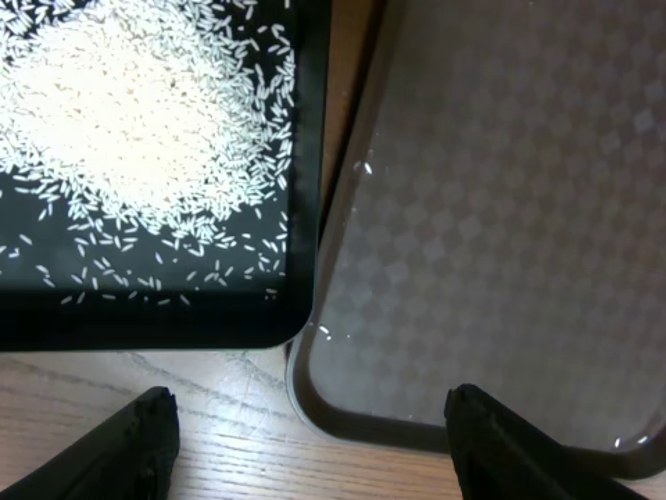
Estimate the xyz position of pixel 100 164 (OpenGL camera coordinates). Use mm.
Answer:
(-116, 43, -218)

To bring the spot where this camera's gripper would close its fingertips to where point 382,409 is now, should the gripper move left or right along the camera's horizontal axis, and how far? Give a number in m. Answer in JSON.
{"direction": "right", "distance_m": 0.037}

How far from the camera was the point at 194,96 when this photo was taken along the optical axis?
0.221 metres

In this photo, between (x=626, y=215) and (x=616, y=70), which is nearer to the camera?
(x=616, y=70)

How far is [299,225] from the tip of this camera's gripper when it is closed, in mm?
159

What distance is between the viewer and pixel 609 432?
32.6cm

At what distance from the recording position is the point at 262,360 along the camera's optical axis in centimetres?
26.2

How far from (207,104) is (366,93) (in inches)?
3.29

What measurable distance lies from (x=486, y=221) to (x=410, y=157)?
0.202ft

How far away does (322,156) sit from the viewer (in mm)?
224

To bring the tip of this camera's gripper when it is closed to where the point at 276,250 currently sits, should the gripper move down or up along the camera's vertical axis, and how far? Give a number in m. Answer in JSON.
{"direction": "up", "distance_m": 0.034}

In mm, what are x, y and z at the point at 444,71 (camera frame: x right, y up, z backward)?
(60, 97, -248)

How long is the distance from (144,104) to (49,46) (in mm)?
49

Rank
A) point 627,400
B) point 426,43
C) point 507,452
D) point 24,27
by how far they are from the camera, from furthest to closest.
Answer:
point 627,400
point 426,43
point 24,27
point 507,452

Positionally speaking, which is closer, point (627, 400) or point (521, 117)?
point (521, 117)

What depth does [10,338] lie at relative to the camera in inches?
7.90

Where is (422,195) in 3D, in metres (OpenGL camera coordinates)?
(0.050, 0.031, -0.260)

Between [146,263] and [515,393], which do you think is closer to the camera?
[146,263]

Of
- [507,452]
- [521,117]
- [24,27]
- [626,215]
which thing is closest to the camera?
[507,452]

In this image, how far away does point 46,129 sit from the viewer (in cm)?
21.0

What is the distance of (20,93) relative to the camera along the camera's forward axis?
0.672 feet

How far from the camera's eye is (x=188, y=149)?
22.5 centimetres

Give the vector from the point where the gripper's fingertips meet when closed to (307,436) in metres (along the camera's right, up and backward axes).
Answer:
(-0.010, -0.082, -0.183)

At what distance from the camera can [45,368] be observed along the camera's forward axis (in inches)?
9.33

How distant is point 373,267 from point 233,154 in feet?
0.330

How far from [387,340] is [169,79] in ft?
0.616

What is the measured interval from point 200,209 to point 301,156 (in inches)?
2.37
